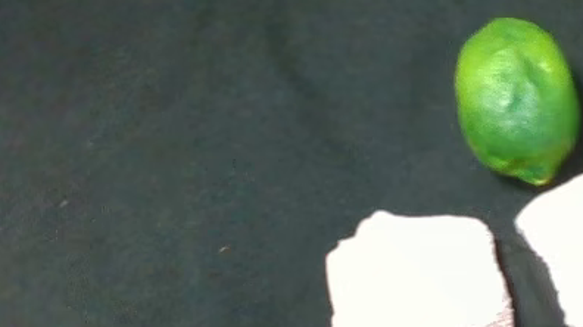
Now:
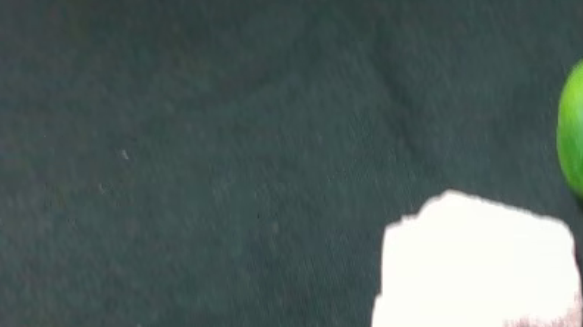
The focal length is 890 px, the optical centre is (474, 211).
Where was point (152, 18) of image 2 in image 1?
[43, 50]
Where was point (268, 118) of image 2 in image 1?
[186, 138]
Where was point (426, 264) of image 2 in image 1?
[370, 295]
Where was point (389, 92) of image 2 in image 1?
[294, 87]
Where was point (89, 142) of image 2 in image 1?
[22, 198]
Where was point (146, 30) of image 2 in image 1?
[41, 65]
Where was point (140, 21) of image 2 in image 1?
[32, 56]
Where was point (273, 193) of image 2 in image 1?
[211, 215]
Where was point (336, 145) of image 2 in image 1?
[257, 153]
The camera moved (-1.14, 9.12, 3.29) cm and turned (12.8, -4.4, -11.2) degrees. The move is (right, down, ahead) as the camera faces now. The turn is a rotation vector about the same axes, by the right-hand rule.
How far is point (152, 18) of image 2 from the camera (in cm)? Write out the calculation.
In image 1: (43, 50)
Lens distortion: small
Without the rotation = (43, 50) rotated by (-12.8, 4.4, 11.2) degrees = (151, 182)
Shift in y = 182 - 18 = 164 px
Pixels from centre = 182 - 211 = -29 px
Depth = (focal length · move down - pixels from centre · move ahead) / shift = (890 · 9.12 - (-29) · 3.29) / 164 = (8116.8 - (-95.41)) / 164 = 8212.21 / 164 = 50.1 cm
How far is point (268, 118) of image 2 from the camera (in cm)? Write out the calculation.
In image 1: (186, 138)
Lens distortion: small
Without the rotation = (186, 138) rotated by (-12.8, 4.4, 11.2) degrees = (260, 289)
Shift in y = 289 - 118 = 171 px
Pixels from centre = 289 - 211 = 78 px
Depth = (focal length · move down - pixels from centre · move ahead) / shift = (890 · 9.12 - 78 · 3.29) / 171 = (8116.8 - 256.62) / 171 = 7860.18 / 171 = 46.0 cm
